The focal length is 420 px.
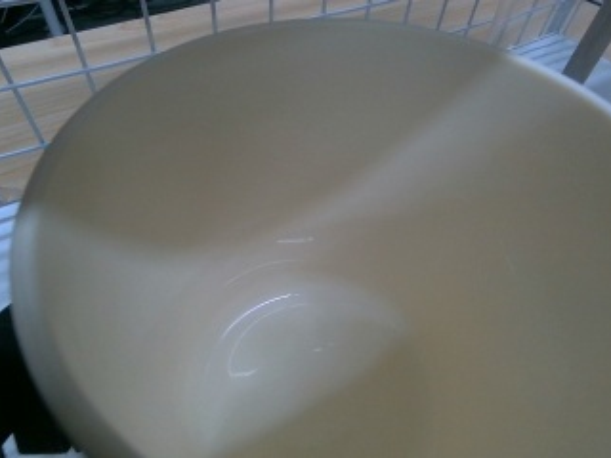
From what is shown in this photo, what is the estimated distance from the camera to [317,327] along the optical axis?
0.115 meters

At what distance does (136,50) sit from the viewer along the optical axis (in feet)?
0.859

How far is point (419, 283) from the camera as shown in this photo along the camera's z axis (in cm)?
11.5

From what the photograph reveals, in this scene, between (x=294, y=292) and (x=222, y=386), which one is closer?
(x=222, y=386)

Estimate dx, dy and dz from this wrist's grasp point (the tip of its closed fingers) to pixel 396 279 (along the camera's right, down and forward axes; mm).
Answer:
(23, 7, 5)

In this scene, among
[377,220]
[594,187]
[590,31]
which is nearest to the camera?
[594,187]

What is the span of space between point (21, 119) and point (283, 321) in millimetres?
197

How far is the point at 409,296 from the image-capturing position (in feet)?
0.385

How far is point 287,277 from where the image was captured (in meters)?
0.123

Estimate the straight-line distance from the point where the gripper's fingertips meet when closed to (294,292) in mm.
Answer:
15

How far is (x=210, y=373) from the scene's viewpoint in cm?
10.1

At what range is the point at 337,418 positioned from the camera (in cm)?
9.9

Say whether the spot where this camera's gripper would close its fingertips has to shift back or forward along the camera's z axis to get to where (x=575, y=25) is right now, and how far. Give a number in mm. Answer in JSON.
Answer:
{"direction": "forward", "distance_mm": 33}

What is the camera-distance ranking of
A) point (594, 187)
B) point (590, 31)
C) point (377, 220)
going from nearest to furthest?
point (594, 187) → point (377, 220) → point (590, 31)

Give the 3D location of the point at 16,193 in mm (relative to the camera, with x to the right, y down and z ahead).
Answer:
(-123, -15, 169)

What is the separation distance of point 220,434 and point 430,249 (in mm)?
69

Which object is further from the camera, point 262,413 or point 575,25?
point 575,25

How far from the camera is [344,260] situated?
0.407 ft

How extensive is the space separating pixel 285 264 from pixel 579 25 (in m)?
0.130

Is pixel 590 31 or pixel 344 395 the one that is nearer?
pixel 344 395

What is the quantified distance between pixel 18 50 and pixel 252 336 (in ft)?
0.870

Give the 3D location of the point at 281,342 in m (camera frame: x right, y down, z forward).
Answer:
(-0.007, 0.030, 0.110)

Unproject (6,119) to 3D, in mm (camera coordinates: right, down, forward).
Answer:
(-161, -59, 213)

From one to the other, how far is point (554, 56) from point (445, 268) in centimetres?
10.5

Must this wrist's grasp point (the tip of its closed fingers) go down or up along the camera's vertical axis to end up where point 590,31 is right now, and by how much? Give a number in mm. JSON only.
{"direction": "up", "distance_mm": 75}

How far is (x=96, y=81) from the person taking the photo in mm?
236
